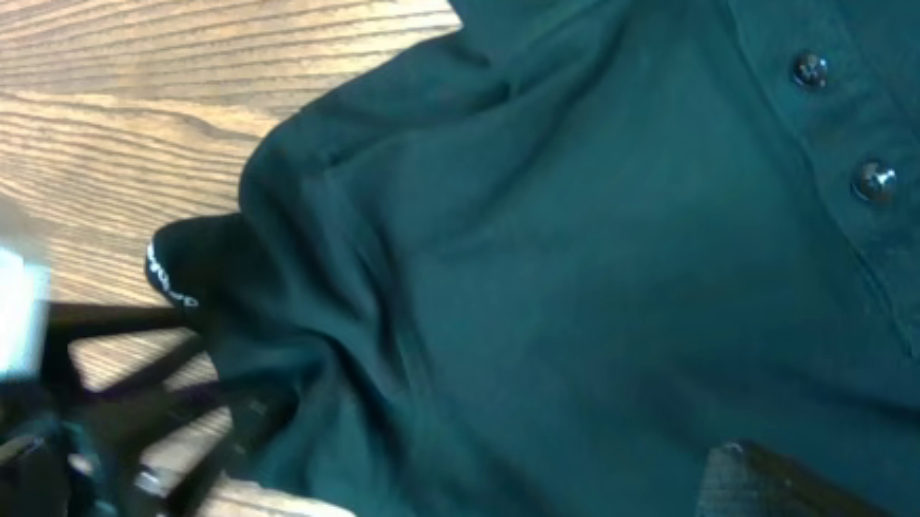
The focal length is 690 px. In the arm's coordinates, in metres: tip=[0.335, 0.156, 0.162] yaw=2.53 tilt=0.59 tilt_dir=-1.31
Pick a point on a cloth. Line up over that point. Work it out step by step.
Cloth: at (653, 233)
Going straight down, the gripper lands at: (600, 296)
Gap right in the image ~ 0.016 m
Gap up in the image ~ 0.024 m
Image right, in the arm's axes = (cos(yaw), sin(yaw)) = (cos(2.53), sin(2.53)) = (-0.819, 0.574)
Image up, in the arm's axes = (-sin(yaw), cos(yaw)) = (-0.574, -0.819)
Move = gap right * image right + gap up * image up = 0.016 * (-0.819, 0.574) + 0.024 * (-0.574, -0.819) = (-0.027, -0.010) m
Target = tip + move = (0.335, 0.156) + (-0.027, -0.010) = (0.308, 0.146) m
Length of the move = sqrt((-0.027)**2 + (-0.010)**2) = 0.029 m
Lined up to begin with (within 0.02 m)? 0.029 >= 0.02, so no
